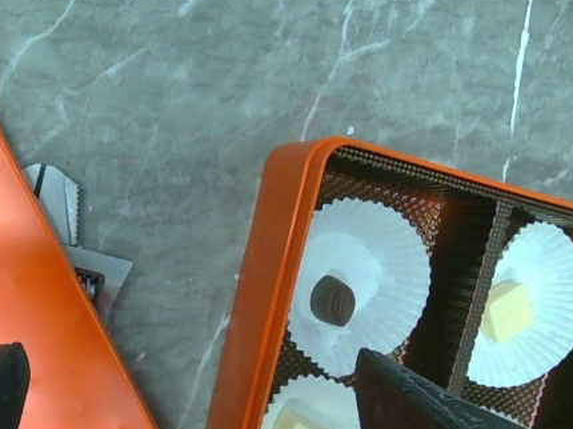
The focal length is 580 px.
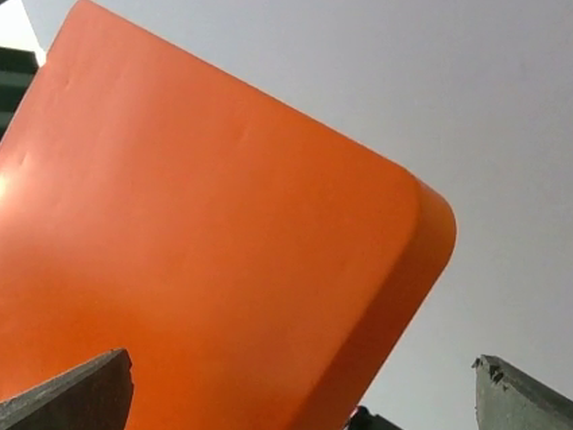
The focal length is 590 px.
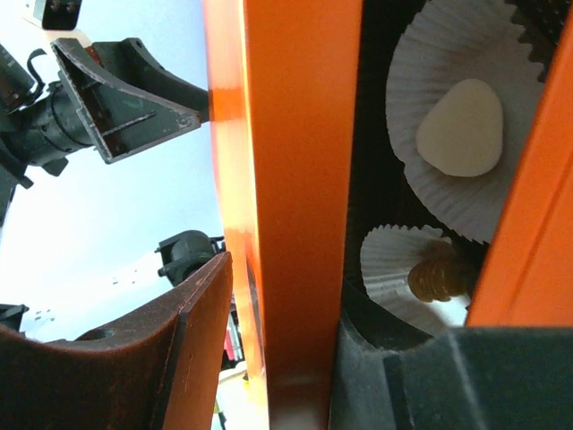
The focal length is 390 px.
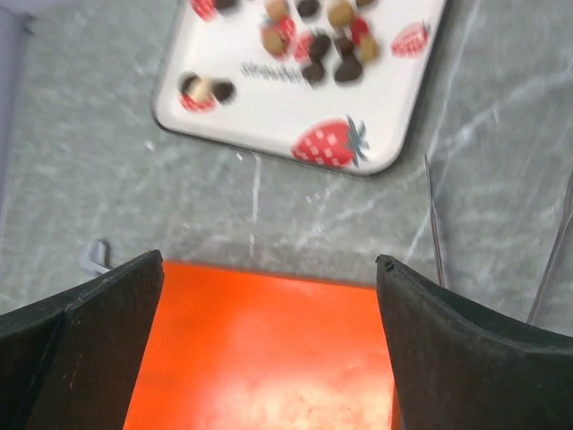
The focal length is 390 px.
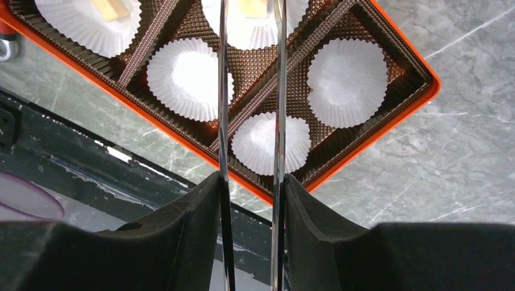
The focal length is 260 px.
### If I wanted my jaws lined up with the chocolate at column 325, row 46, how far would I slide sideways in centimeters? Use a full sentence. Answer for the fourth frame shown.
The left/right displacement of the chocolate at column 325, row 46 relative to the tool tip is 5.6 centimetres to the right.

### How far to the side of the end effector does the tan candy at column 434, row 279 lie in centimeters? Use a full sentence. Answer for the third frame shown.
The side-to-side move that centers the gripper on the tan candy at column 434, row 279 is 7.8 centimetres to the right.

